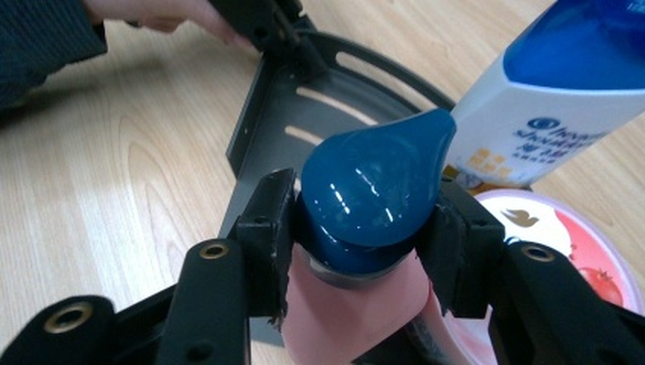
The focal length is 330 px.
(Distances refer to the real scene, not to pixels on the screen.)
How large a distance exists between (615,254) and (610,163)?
153mm

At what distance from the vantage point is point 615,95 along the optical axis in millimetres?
112

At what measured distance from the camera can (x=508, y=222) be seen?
163mm

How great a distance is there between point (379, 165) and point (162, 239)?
0.625ft

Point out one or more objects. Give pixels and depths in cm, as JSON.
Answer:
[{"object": "shampoo bottle", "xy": [533, 114], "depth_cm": 12.7}, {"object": "round pink-and-white tub lid", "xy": [578, 244], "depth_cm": 16.0}, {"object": "pink bottle", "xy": [350, 320], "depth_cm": 11.5}]

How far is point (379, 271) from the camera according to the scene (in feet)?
0.295

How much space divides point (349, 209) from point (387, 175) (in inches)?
0.50

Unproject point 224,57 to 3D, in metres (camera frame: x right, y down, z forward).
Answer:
(-0.087, -0.112, 0.295)

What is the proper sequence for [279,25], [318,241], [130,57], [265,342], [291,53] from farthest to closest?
[130,57] → [291,53] → [279,25] → [265,342] → [318,241]

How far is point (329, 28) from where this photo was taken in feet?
1.040

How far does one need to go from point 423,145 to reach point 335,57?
0.209 meters

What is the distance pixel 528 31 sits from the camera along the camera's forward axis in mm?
121

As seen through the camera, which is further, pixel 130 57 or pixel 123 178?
pixel 130 57

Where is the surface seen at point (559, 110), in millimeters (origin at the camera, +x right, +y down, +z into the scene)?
(88, -27, 121)

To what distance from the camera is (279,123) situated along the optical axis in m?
0.266

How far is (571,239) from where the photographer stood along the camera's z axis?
0.160 meters

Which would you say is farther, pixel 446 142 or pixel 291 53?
pixel 291 53

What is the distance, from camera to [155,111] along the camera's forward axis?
0.875 ft
